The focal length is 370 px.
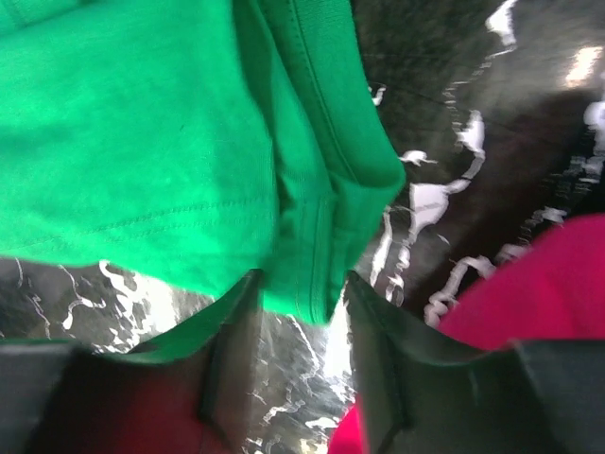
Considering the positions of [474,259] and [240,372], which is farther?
[474,259]

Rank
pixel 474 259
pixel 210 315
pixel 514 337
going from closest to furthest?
1. pixel 210 315
2. pixel 514 337
3. pixel 474 259

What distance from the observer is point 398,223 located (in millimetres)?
150

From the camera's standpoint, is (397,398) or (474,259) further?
(474,259)

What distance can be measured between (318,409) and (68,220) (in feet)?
0.592

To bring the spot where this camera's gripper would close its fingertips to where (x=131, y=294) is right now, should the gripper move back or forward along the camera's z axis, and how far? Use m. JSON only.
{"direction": "forward", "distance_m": 0.057}

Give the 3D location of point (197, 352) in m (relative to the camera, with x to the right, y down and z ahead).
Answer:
(-0.020, 0.023, 0.069)

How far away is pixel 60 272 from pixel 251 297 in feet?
0.496

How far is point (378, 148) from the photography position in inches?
5.11

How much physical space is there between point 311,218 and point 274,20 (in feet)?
0.218

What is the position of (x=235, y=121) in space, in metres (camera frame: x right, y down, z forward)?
(-0.025, -0.039, 0.130)

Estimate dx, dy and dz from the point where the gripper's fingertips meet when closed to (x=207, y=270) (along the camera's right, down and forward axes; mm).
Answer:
(-42, -2, 15)

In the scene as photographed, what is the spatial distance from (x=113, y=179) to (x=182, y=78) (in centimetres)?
5.4

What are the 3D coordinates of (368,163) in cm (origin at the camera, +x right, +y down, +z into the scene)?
(2.2, -2.4, 13.1)

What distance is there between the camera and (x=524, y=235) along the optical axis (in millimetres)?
142

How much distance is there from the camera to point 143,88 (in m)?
0.131

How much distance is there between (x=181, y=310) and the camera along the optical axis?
0.206 m

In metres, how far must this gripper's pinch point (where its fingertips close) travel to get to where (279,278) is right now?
0.010

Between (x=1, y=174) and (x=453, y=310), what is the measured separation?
200 mm

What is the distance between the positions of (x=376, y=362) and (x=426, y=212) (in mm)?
80

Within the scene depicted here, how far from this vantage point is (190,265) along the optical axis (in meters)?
0.165

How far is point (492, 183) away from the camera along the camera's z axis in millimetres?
133

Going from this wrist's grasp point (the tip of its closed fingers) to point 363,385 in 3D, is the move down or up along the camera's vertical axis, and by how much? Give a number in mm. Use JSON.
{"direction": "down", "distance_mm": 23}

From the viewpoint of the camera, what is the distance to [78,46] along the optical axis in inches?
4.99

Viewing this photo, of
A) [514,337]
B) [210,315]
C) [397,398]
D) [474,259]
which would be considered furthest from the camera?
[474,259]

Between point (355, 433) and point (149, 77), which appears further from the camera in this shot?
point (355, 433)

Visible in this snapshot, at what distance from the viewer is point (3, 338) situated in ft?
0.857
